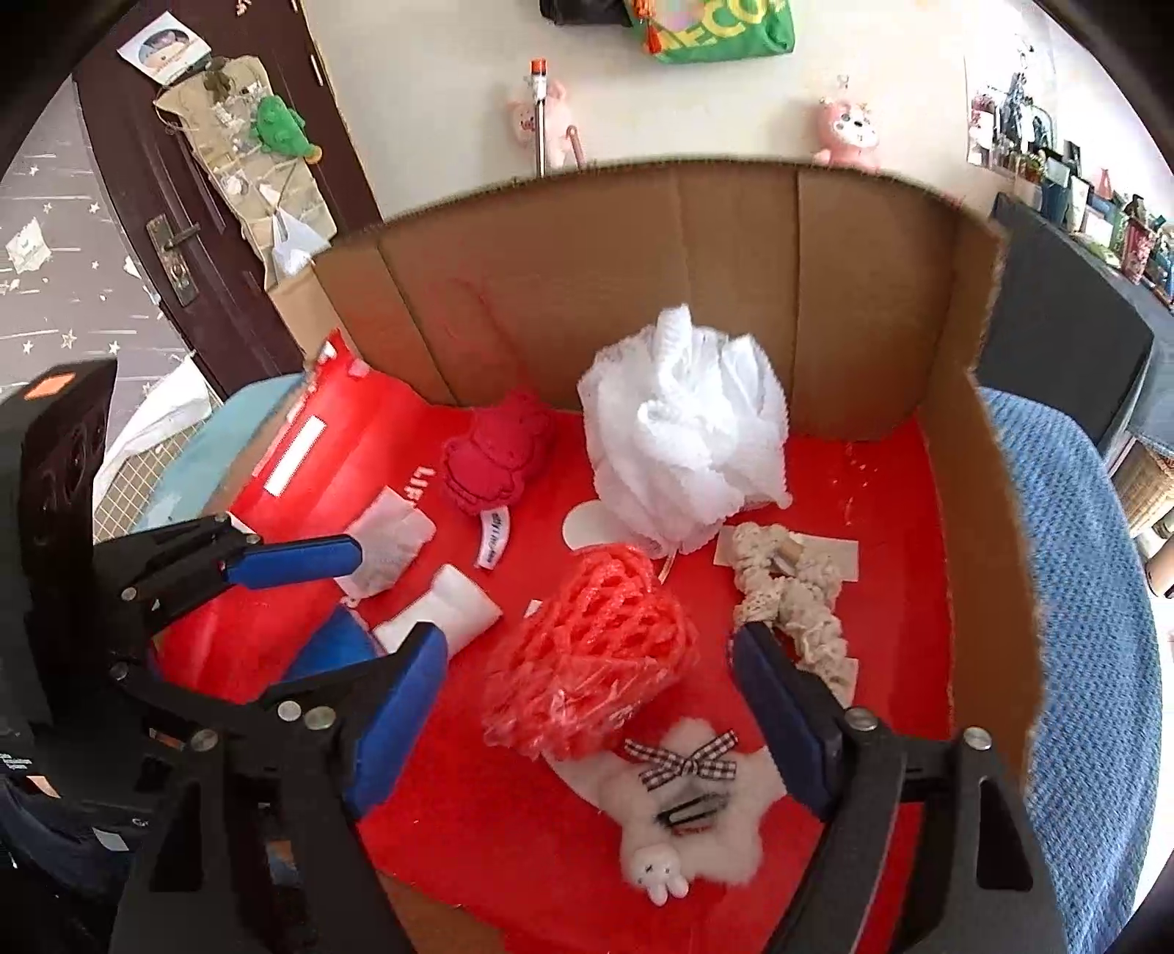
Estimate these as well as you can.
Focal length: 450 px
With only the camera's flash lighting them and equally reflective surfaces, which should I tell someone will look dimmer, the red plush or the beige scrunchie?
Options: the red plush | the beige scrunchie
the red plush
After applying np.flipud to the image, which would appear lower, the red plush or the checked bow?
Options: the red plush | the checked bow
the red plush
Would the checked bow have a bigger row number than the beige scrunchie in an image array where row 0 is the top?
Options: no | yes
yes
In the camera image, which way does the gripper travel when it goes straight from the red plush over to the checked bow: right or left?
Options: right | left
right
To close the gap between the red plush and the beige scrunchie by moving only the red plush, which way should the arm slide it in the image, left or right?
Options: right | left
right
